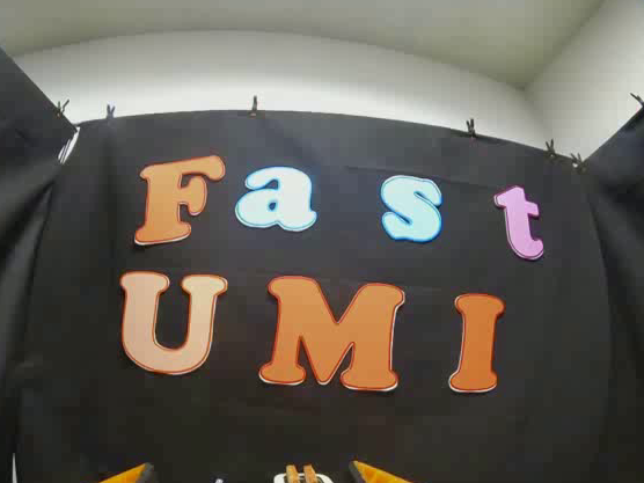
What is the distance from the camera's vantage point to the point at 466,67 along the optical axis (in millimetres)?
2709

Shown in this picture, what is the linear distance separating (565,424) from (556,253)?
63.7 centimetres

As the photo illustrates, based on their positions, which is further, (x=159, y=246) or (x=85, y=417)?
(x=159, y=246)

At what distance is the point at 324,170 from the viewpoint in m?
1.17

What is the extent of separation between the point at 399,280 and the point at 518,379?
1.576 feet

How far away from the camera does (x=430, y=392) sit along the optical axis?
86.0 cm

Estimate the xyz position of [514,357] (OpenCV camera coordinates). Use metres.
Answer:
(0.565, 0.340, 0.940)

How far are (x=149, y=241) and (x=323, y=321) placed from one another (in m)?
0.55

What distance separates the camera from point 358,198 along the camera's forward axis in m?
1.11

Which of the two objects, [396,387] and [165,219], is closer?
[396,387]

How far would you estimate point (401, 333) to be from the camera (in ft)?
3.02

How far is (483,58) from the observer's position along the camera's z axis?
256.3 cm

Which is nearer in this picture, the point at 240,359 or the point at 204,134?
the point at 240,359

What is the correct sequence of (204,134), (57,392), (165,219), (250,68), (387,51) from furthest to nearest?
(387,51) → (250,68) → (204,134) → (165,219) → (57,392)

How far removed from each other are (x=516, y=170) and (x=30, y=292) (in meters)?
1.68

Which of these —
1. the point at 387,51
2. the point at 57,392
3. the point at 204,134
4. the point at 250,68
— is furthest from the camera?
the point at 387,51

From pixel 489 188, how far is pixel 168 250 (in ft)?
3.46

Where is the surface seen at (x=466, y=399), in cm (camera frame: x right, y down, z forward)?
(39.6, 44.4, 86.5)

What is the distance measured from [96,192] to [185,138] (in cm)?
37.6

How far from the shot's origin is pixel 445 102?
2319 mm

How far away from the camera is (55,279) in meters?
0.86

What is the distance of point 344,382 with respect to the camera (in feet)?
2.76

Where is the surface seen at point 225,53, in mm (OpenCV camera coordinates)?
(-562, -1484, 2216)
